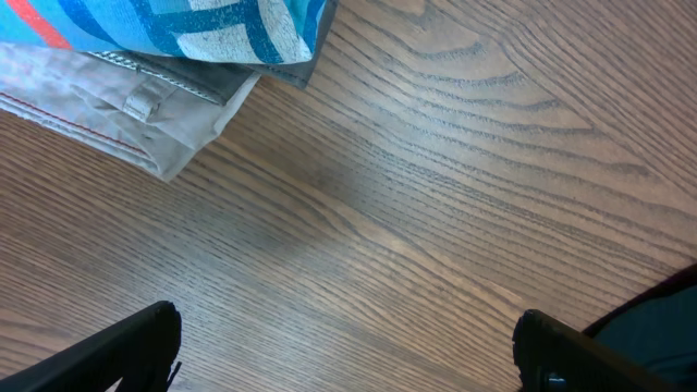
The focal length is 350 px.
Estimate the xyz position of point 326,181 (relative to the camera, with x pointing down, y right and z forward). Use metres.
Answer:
(-0.010, -0.014, 0.215)

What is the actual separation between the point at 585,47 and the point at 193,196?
25.0cm

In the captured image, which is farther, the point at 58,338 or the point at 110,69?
the point at 58,338

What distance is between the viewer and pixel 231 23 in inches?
4.42

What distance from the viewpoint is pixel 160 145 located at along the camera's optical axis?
16.7 centimetres

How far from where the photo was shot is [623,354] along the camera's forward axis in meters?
0.263

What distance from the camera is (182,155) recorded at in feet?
0.586

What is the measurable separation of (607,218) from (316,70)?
217 millimetres

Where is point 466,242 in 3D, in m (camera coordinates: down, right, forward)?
(0.030, 0.077, 0.234)

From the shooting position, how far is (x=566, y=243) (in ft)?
0.795

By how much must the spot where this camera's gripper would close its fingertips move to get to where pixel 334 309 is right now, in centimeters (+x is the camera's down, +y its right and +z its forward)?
(4.2, -0.9, 14.3)

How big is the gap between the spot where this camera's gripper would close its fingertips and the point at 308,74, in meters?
0.108

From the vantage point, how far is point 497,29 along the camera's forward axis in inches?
7.94

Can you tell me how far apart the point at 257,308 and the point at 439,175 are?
0.146 metres

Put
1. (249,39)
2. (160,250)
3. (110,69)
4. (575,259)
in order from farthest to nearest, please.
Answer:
(575,259)
(160,250)
(110,69)
(249,39)

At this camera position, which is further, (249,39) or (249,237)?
(249,237)

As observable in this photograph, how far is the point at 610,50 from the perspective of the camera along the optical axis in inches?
8.31

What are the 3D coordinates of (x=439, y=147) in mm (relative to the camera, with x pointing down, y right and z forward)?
(-30, 55, 216)

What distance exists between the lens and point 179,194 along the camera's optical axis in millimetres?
208

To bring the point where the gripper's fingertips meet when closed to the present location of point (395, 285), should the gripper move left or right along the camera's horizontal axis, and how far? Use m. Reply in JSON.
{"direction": "right", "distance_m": 0.032}

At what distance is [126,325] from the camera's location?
0.076m

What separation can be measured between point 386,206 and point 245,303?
11.1cm

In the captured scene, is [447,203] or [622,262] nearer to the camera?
[447,203]

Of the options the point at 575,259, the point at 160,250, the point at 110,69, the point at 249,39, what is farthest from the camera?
the point at 575,259

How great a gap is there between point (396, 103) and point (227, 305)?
0.546 ft

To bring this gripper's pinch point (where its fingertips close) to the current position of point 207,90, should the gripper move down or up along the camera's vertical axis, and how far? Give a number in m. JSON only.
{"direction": "up", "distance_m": 0.081}

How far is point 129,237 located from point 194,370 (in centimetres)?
10.2
